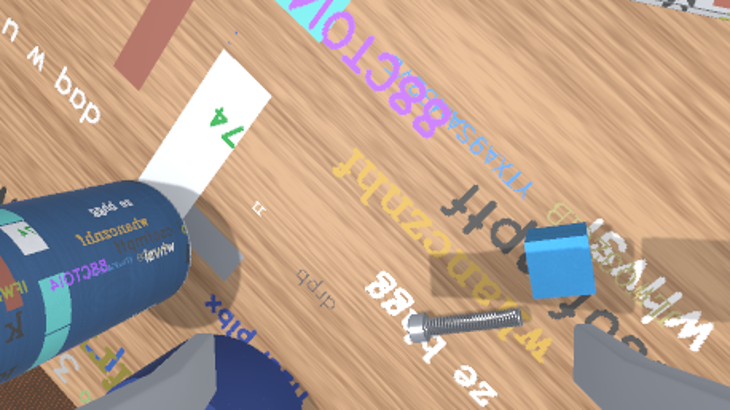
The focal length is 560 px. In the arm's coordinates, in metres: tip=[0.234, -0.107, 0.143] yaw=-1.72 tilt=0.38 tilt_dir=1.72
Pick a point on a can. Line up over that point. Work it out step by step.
Can: at (8, 289)
Where the gripper would land: (459, 262)
Gap right in the image ≈ -0.136 m
Gap up in the image ≈ 0.008 m (as if seen from straight overhead; perspective puts the point's pixel below the landing spot)
Image right, in the arm's axes = (cos(yaw), sin(yaw)) = (cos(-1.72), sin(-1.72)) = (-0.149, -0.989)
Image up, in the arm's axes = (-sin(yaw), cos(yaw)) = (0.989, -0.149)
Move = gap right × image right + gap up × image up = -0.136 × (-0.149, -0.989) + 0.008 × (0.989, -0.149) = (0.028, 0.133) m
Goal = tip + move = (0.234, -0.107) + (0.028, 0.133) = (0.262, 0.026) m
Length of the move = √(0.028² + 0.133²) = 0.136 m
Lined up before the move (within 0.02 m)? 0.136 ≥ 0.02, so no
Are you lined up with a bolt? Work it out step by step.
Bolt: at (461, 323)
Where the gripper would land: (459, 262)
Gap right in the image ≈ 0.003 m
Gap up in the image ≈ -0.024 m
Image right, in the arm's axes = (cos(yaw), sin(yaw)) = (cos(-1.72), sin(-1.72)) = (-0.149, -0.989)
Image up, in the arm's axes = (-sin(yaw), cos(yaw)) = (0.989, -0.149)
Move = gap right × image right + gap up × image up = 0.003 × (-0.149, -0.989) + (-0.024) × (0.989, -0.149) = (-0.024, 0.001) m
Goal = tip + move = (0.234, -0.107) + (-0.024, 0.001) = (0.210, -0.106) m
Length of the move = √((-0.024)² + 0.001²) = 0.024 m
Lined up (within 0.02 m)? 0.024 ≥ 0.02, so no
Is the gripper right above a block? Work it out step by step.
Block: at (560, 260)
Where the gripper would land: (459, 262)
Gap right in the image ≈ 0.041 m
Gap up in the image ≈ 0.010 m
Image right, in the arm's axes = (cos(yaw), sin(yaw)) = (cos(-1.72), sin(-1.72)) = (-0.149, -0.989)
Image up, in the arm's axes = (-sin(yaw), cos(yaw)) = (0.989, -0.149)
Move = gap right × image right + gap up × image up = 0.041 × (-0.149, -0.989) + 0.010 × (0.989, -0.149) = (0.004, -0.042) m
Goal = tip + move = (0.234, -0.107) + (0.004, -0.042) = (0.238, -0.149) m
Length of the move = √(0.004² + (-0.042)²) = 0.042 m
Lined up (within 0.02 m)? 0.042 ≥ 0.02, so no
